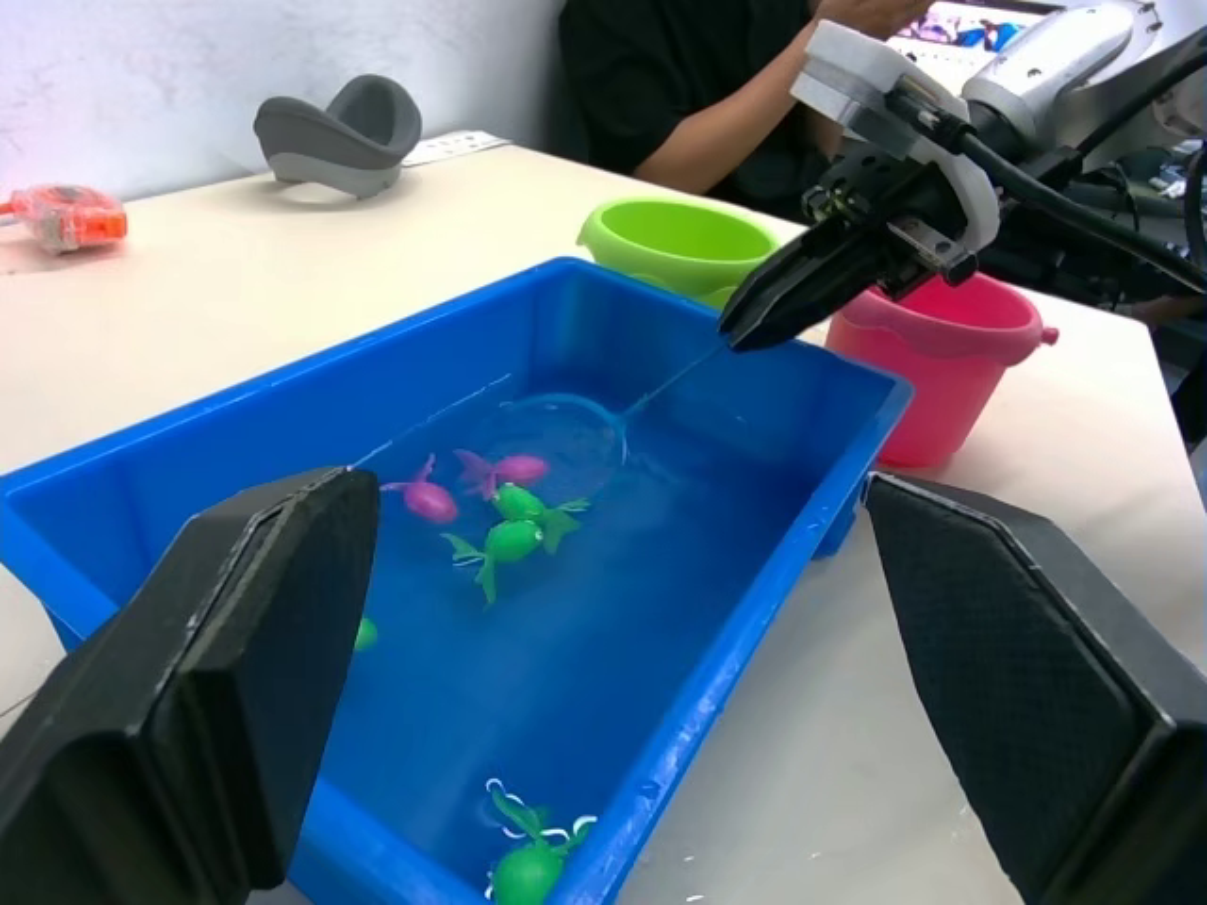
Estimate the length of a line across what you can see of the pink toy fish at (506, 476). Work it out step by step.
Real size: about 3.5 cm
Edges: (464, 473), (538, 479)
Size in pixels = sqrt((538 - 464)^2 + (479 - 473)^2) = 74 px
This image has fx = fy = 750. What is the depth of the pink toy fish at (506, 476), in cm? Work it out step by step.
Depth = focal length * real size / size in pixels = 750 * 3.5 / 74 = 35.5 cm
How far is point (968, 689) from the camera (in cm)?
7.6
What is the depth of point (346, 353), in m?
0.29
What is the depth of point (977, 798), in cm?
7.5
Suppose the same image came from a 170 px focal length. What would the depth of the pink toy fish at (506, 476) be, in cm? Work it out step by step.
Depth = focal length * real size / size in pixels = 170 * 3.5 / 74 = 8.0 cm
